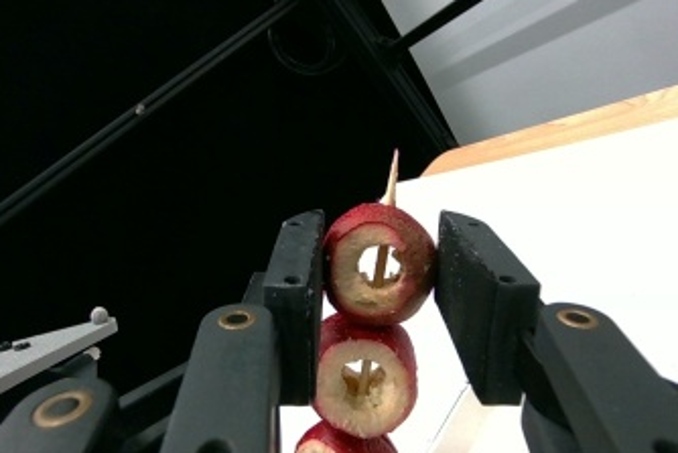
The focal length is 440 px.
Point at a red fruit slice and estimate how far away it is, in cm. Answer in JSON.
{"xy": [372, 226], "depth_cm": 8.5}
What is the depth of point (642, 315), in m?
0.225
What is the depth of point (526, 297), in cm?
6.9
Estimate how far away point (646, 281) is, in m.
0.239
